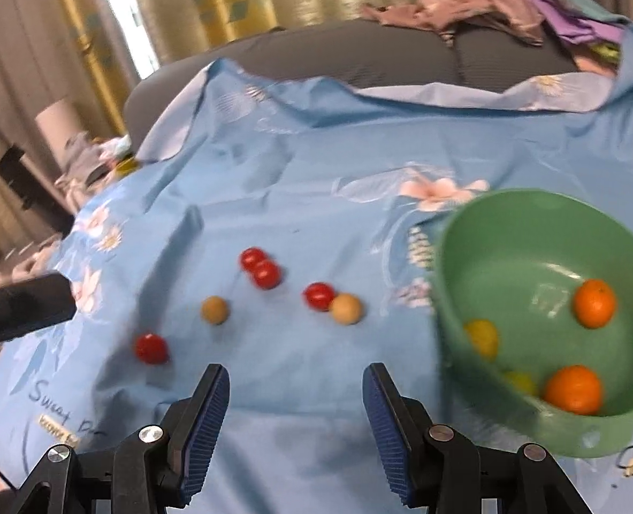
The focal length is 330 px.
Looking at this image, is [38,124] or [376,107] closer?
[376,107]

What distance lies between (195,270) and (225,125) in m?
0.364

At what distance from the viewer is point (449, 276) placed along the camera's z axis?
232 millimetres

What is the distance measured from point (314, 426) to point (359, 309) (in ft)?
0.349

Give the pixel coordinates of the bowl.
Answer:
(593, 433)

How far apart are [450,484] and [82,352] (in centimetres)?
38.6

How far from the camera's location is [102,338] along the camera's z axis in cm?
30.7

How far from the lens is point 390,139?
1.669ft

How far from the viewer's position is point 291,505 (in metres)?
0.166

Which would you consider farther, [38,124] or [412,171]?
[38,124]

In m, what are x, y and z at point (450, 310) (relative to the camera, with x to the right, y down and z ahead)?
(0.074, 0.028, 0.171)

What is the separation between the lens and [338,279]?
0.312 meters

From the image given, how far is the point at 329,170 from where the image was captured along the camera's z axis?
449mm

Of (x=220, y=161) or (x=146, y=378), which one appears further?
(x=220, y=161)

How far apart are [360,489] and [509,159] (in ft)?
1.383

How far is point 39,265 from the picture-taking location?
0.606 meters

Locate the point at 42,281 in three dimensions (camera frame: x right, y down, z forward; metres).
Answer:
(-0.099, 0.006, 0.089)

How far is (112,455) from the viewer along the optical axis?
0.061 m
